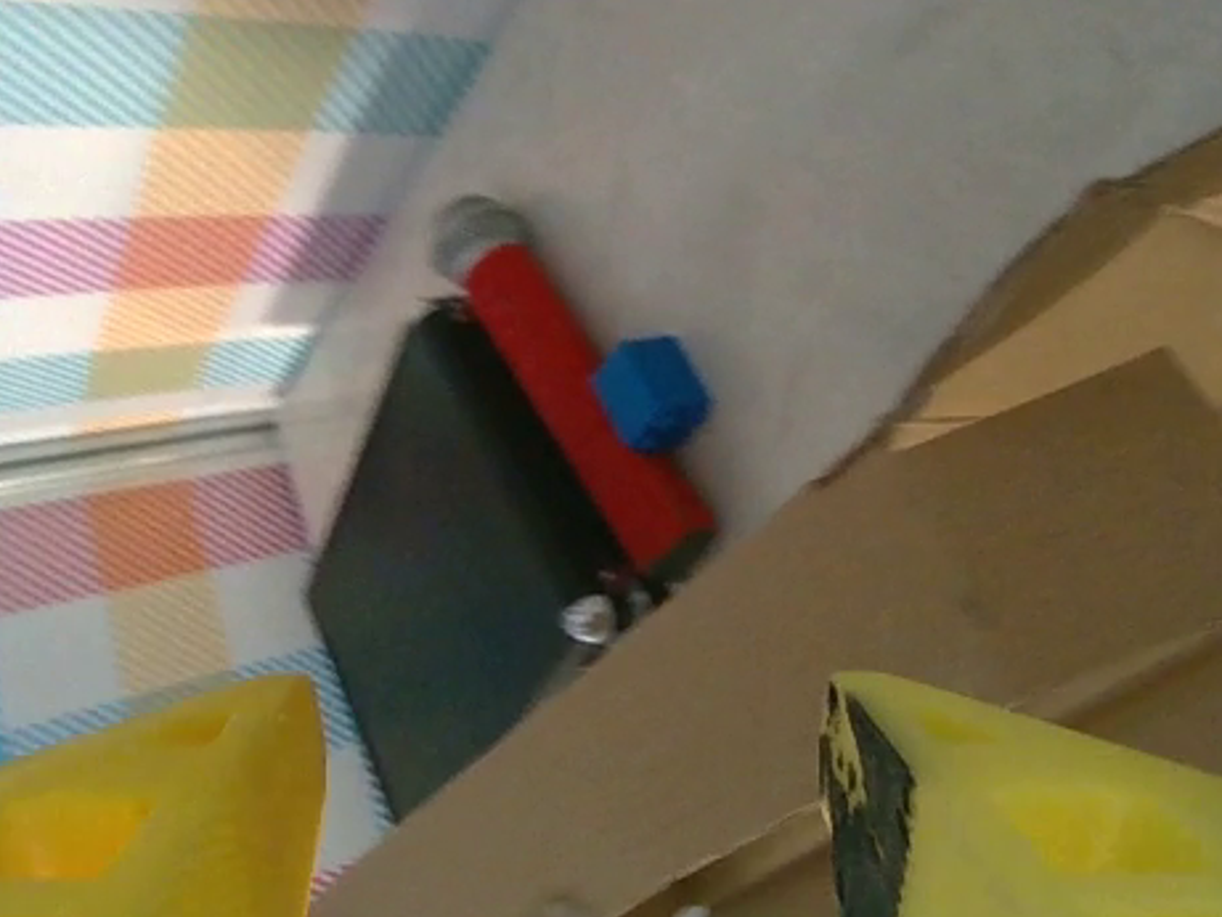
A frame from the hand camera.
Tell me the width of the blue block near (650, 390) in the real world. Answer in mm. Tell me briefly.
The estimated width of the blue block near (650, 390) is 42mm.

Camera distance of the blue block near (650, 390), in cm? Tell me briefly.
Along the camera's viewing axis, the blue block near (650, 390) is 45.1cm out.

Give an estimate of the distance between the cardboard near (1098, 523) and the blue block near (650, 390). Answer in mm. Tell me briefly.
Going straight from the cardboard near (1098, 523) to the blue block near (650, 390) covers 295mm.

